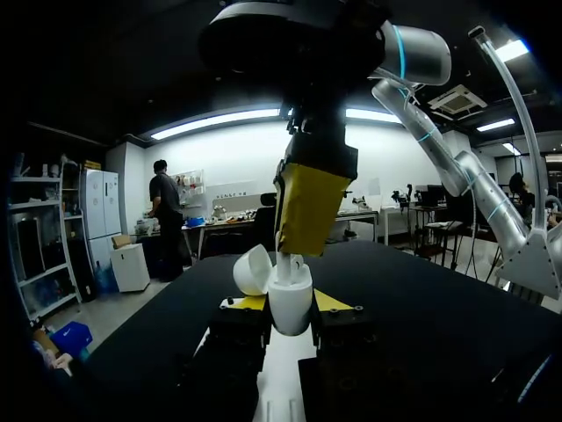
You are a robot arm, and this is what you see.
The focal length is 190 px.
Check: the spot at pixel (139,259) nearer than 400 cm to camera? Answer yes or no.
yes
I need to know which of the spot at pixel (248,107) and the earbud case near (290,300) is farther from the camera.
The spot at pixel (248,107) is further.
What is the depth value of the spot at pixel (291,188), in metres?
Depth: 0.068 m.
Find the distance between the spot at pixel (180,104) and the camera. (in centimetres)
I'd say 232.9 cm.
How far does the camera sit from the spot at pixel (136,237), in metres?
I'd say 2.374 m.
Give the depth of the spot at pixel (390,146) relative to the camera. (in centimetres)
I'd estimate 314.9 cm.
